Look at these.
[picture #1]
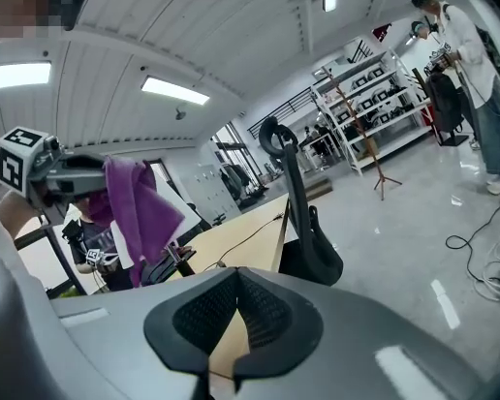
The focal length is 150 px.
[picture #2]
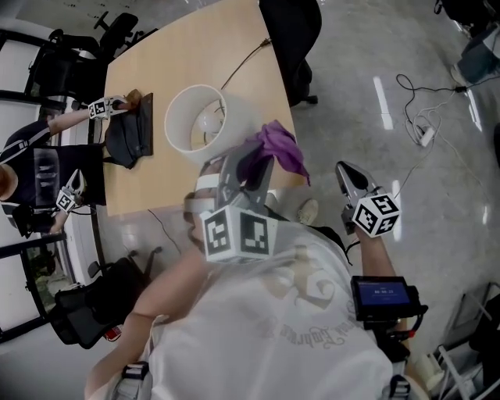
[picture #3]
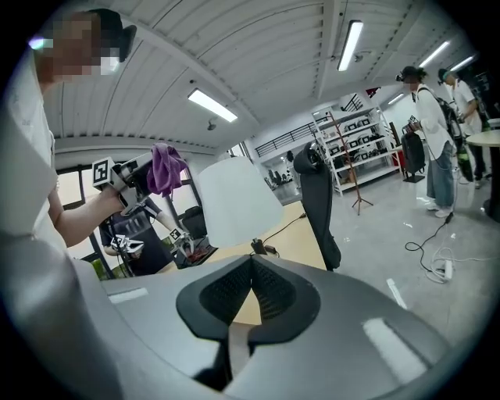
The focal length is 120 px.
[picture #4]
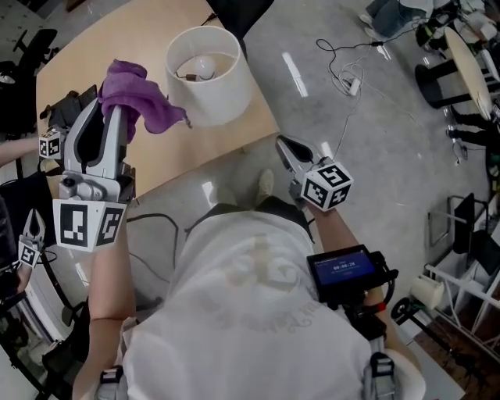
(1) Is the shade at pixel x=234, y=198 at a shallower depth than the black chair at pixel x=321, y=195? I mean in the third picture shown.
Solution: yes
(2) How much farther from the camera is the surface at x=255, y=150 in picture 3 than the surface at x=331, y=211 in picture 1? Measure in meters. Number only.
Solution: 3.13
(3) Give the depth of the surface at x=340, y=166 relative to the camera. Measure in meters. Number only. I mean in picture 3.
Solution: 2.63
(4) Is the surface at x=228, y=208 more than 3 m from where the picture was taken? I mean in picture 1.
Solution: yes
